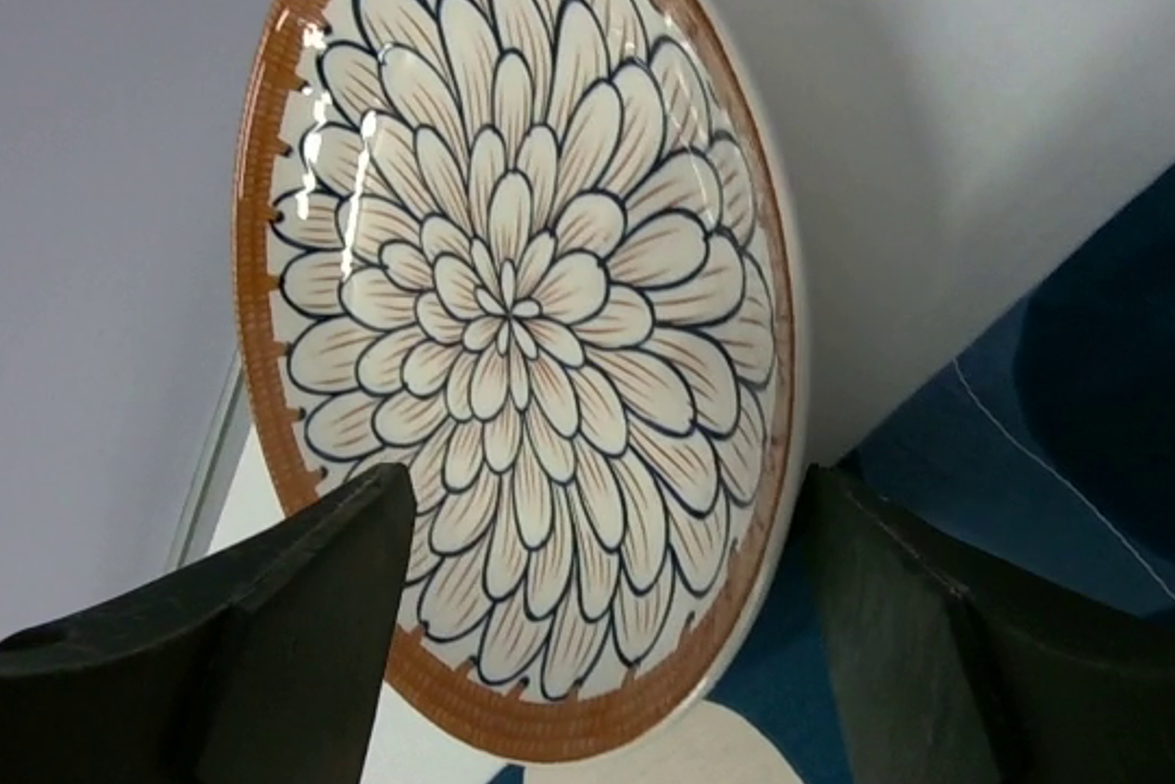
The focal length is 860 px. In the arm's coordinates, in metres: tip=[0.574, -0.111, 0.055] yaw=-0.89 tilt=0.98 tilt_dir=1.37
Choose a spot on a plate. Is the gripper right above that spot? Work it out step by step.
Plate: at (515, 270)
Spot straight below the gripper: (716, 448)
Error right in the image ~ -0.065 m
Error up in the image ~ 0.034 m
Image right, in the arm's axes = (cos(yaw), sin(yaw)) = (cos(-0.89), sin(-0.89)) = (0.629, -0.777)
Image up, in the arm's axes = (-sin(yaw), cos(yaw)) = (0.777, 0.629)
Move = error right * image right + error up * image up = -0.065 * (0.629, -0.777) + 0.034 * (0.777, 0.629) = (-0.014, 0.072) m
Target = tip + move = (0.574, -0.111) + (-0.014, 0.072) = (0.560, -0.039) m
Length of the move = sqrt((-0.014)**2 + 0.072**2) = 0.073 m
Lined up (within 0.02 m)? 0.073 >= 0.02, so no
